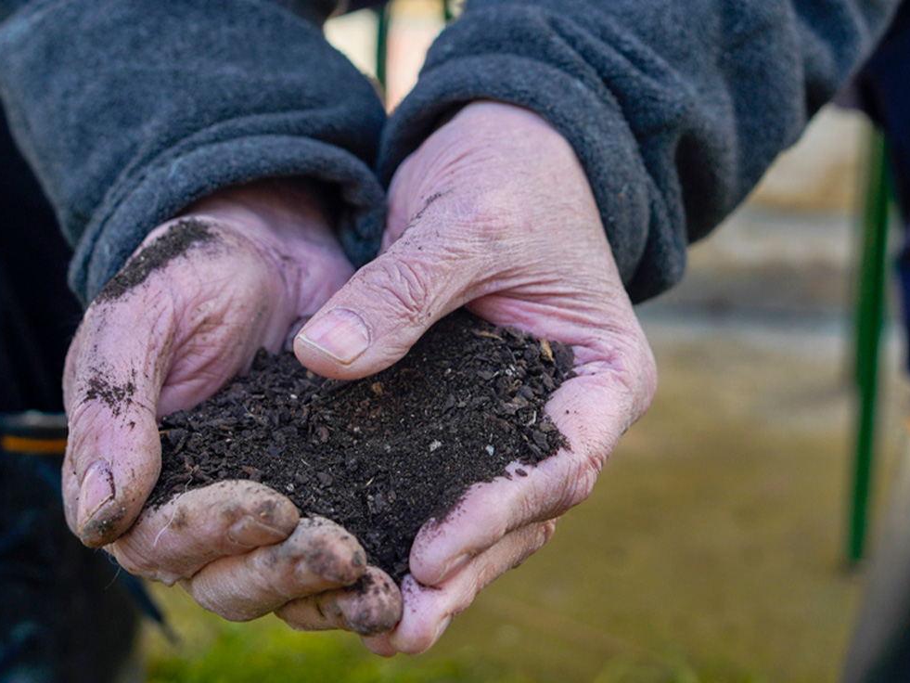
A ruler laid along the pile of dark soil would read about 12 centimetres.
